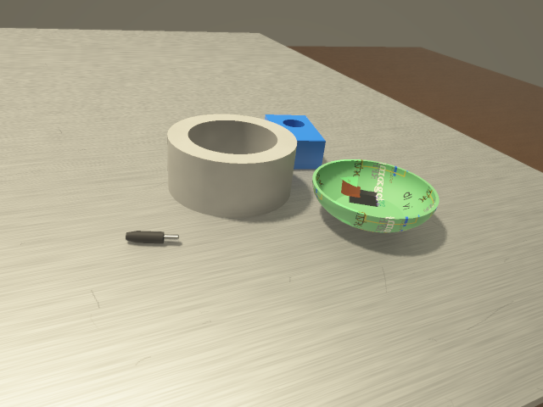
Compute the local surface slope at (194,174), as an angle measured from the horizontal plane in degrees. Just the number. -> 90
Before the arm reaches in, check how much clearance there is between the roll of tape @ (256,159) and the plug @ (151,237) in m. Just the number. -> 0.04
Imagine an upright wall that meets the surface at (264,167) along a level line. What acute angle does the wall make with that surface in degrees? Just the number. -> 0
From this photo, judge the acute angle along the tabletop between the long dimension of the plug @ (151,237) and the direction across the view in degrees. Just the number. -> 4
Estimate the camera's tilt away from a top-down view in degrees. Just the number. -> 60
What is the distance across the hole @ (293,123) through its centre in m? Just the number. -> 0.02
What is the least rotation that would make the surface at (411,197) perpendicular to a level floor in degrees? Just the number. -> 46
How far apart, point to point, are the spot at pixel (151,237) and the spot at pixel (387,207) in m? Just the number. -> 0.20
